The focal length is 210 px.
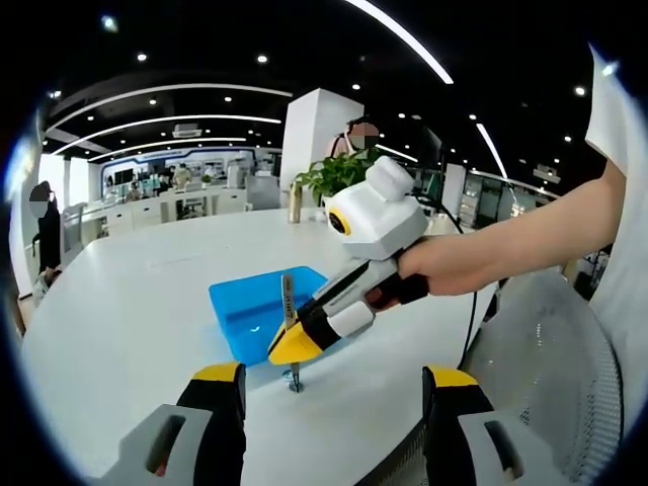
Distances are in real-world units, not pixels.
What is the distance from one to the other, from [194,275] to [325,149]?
294.5 cm

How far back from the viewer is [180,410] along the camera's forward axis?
0.05m

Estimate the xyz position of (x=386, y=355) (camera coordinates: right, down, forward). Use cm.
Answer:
(6.5, 12.0, 25.3)

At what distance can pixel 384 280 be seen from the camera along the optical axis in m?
0.16

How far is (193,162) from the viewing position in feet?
12.18

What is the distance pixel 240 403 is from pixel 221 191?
2866 mm

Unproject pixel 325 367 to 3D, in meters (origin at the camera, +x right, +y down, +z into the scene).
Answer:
(-0.012, 0.121, 0.229)

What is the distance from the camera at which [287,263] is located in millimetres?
495

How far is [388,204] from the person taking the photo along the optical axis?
16.4cm

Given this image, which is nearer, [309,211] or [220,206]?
[309,211]

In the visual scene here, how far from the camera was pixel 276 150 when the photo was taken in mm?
4485

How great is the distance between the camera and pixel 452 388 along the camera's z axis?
0.08 metres

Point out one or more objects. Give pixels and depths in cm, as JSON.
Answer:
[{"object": "tweezers", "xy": [289, 299], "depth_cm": 17.2}, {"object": "container", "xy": [254, 305], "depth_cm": 30.9}]

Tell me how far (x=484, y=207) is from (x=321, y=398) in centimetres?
604.1

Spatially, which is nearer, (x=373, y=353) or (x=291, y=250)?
(x=373, y=353)

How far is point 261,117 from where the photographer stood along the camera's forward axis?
3.59 m

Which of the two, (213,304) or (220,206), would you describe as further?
(220,206)

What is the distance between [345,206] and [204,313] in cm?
27.7
